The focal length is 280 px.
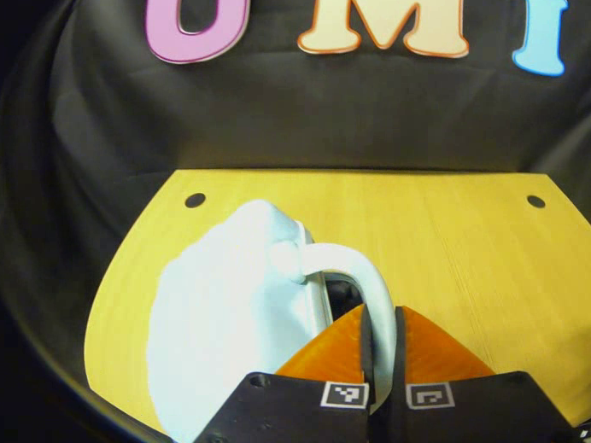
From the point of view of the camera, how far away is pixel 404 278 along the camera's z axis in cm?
41.9

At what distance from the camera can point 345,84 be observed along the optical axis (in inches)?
18.99

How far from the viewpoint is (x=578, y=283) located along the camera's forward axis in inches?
11.82

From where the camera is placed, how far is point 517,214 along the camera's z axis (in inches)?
18.33

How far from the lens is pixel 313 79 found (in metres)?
0.483

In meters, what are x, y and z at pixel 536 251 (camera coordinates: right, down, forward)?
(0.467, 0.085, 0.385)

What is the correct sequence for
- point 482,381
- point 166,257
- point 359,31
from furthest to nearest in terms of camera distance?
point 166,257 > point 359,31 > point 482,381

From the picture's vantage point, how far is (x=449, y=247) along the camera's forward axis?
44.5 centimetres

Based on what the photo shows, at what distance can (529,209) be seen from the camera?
0.470 meters

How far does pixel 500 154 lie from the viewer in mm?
551

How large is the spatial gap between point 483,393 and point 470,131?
661 mm

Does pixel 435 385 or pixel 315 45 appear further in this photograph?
pixel 315 45

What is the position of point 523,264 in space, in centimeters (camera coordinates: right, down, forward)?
(41.3, 10.7, 37.6)

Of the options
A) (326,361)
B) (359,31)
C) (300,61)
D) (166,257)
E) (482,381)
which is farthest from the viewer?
(166,257)

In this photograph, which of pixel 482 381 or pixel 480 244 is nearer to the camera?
pixel 482 381

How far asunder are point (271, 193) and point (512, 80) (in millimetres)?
644

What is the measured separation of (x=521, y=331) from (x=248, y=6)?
809 millimetres

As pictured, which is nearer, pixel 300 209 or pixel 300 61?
pixel 300 61

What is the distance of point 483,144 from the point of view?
0.536m

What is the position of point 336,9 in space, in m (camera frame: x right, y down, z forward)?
(0.034, -0.438, 0.360)

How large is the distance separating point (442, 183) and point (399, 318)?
0.576 m

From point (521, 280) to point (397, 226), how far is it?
0.890 feet

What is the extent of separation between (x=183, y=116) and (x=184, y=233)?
0.301 metres
